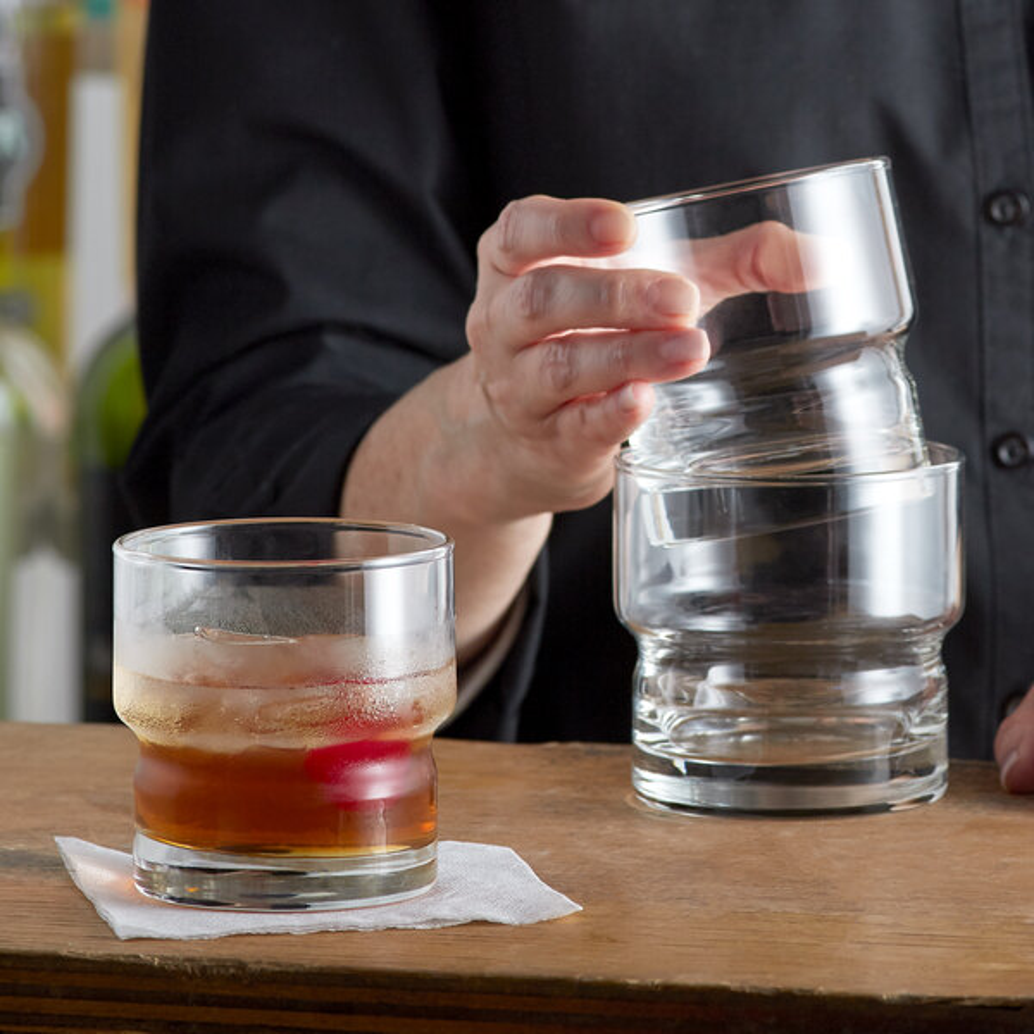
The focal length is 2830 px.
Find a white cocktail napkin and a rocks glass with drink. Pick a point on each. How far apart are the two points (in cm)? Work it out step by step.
White cocktail napkin: pixel (447, 903), depth: about 70.6 cm
Rocks glass with drink: pixel (283, 709), depth: about 70.4 cm
Difference across the image: about 6.3 cm
Depth difference = 70.6 - 70.4 = 0.2 cm
Straight-line distance = sqrt(difference across the image^2 + depth difference^2) = sqrt(6.3^2 + 0.2^2) = 6.3 cm
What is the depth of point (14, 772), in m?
0.846
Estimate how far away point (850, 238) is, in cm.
79.5
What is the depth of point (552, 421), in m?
0.858
